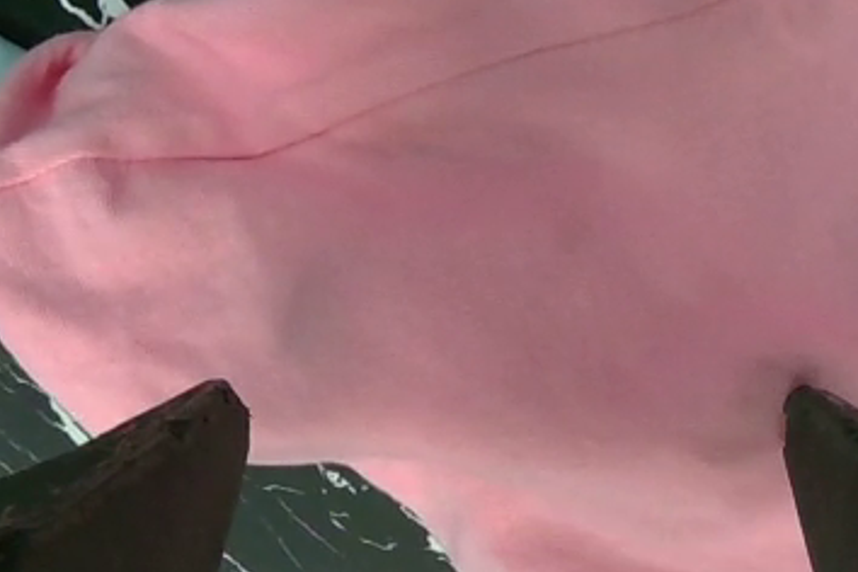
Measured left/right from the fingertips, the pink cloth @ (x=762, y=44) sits 3 cm right.
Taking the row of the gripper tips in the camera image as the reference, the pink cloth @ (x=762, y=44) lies above it.
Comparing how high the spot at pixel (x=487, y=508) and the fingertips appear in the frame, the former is lower.
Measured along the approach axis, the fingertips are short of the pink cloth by 3 cm.
